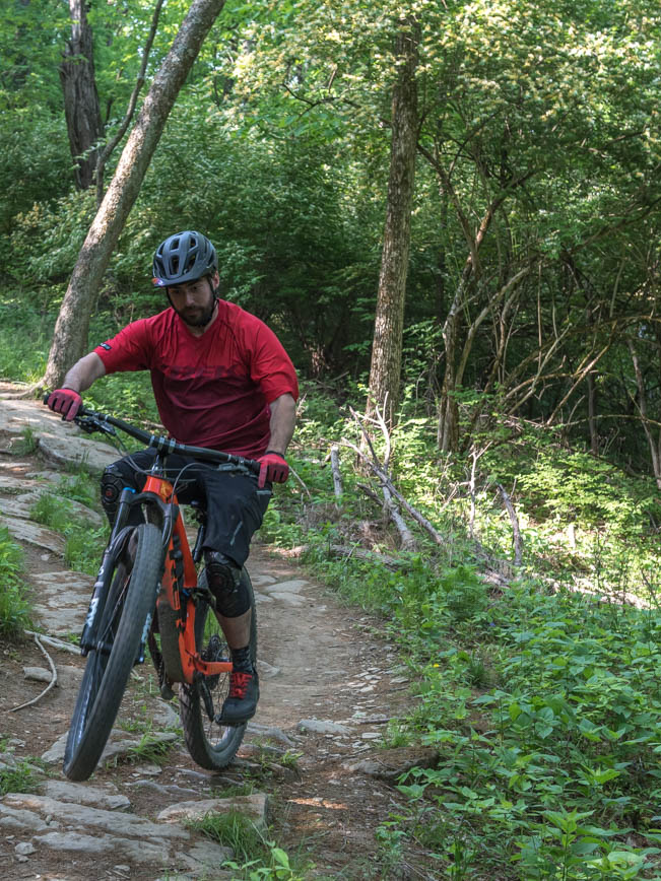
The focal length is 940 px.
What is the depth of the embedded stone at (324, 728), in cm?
493.0
